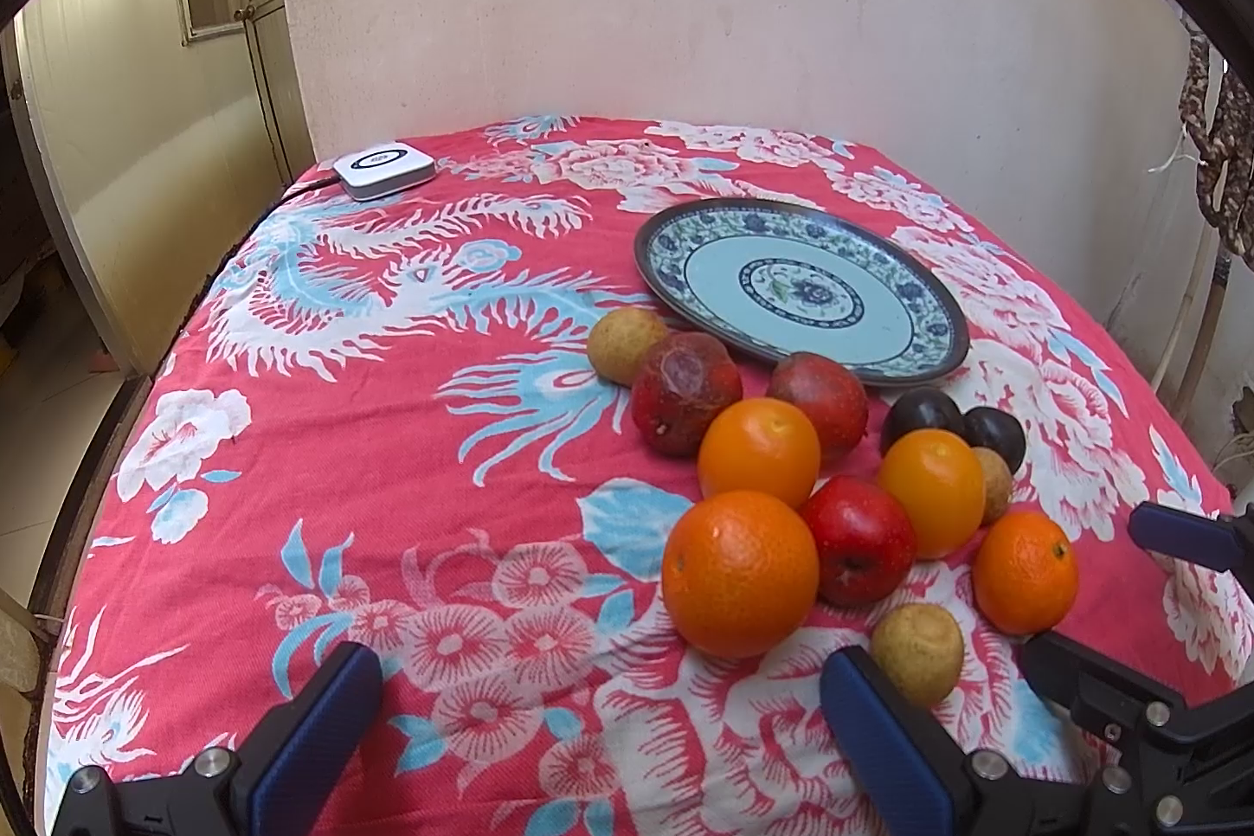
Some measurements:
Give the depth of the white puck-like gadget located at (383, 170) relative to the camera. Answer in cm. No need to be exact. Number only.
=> 28
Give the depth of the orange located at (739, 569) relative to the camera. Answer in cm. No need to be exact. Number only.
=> 10
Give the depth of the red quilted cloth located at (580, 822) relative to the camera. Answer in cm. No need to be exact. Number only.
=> 9
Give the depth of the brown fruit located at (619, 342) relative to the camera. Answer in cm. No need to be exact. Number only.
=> 15
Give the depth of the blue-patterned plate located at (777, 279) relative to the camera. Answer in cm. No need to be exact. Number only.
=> 21
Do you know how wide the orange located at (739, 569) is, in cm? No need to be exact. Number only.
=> 3
